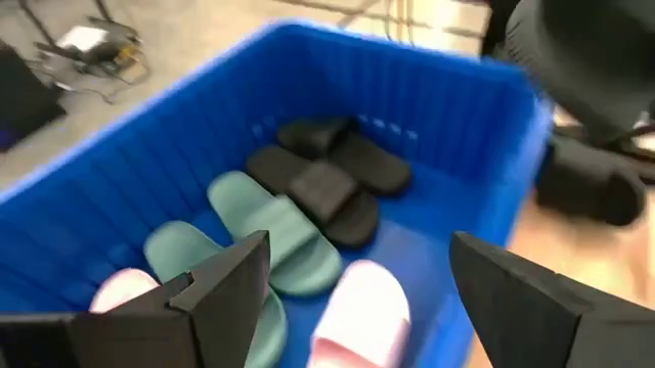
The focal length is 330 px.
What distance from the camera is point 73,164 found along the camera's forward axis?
0.36 m

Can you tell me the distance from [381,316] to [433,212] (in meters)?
0.21

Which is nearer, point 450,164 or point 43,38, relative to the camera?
point 450,164

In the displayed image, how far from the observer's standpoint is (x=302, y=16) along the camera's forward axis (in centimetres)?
289.9

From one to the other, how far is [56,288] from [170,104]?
0.26 meters

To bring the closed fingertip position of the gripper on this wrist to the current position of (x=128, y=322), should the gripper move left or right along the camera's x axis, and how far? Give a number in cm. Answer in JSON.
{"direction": "left", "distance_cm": 3.6}

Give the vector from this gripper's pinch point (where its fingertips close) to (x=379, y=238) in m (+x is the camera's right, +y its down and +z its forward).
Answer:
(0.062, 0.058, 0.382)

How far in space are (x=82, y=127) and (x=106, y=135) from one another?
2265 millimetres

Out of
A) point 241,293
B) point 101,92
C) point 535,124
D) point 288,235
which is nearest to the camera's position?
point 241,293

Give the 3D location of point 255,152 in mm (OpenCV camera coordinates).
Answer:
(-132, -60, 584)

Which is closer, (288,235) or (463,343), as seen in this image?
(463,343)

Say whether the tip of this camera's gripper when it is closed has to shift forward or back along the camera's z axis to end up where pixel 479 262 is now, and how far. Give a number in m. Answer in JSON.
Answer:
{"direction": "back", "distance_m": 0.022}

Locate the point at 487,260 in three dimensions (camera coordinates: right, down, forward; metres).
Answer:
(0.040, 0.019, 0.084)

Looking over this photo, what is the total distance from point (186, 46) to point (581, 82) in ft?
10.18

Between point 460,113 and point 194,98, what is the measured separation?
376 millimetres

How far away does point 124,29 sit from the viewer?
2.80m

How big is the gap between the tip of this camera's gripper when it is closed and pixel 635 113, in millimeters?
203

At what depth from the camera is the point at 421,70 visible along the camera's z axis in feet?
1.53

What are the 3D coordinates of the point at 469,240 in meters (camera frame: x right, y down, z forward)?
(0.040, 0.015, 0.095)

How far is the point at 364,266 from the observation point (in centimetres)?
43.3

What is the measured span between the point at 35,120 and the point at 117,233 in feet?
7.95

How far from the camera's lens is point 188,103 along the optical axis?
454mm

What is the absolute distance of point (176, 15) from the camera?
315.9cm

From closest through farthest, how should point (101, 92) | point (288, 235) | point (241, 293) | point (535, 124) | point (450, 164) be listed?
point (241, 293)
point (535, 124)
point (288, 235)
point (450, 164)
point (101, 92)

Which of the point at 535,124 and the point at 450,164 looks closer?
the point at 535,124

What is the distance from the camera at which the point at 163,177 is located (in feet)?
1.51

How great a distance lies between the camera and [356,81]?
543 millimetres
